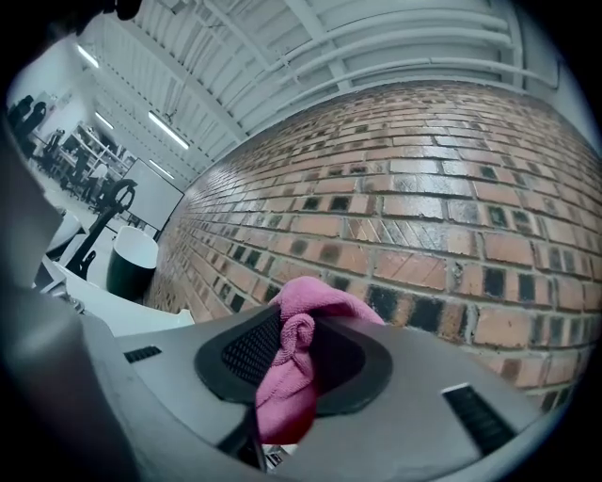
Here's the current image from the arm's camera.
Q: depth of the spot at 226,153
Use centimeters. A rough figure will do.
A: 207 cm
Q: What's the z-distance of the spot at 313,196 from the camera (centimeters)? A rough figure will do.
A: 37 cm
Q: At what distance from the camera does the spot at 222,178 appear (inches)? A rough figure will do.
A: 44 in
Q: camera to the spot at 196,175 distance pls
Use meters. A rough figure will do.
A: 3.84 m
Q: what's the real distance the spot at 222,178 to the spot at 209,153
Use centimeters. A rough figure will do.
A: 259 cm
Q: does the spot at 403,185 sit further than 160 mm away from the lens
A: yes
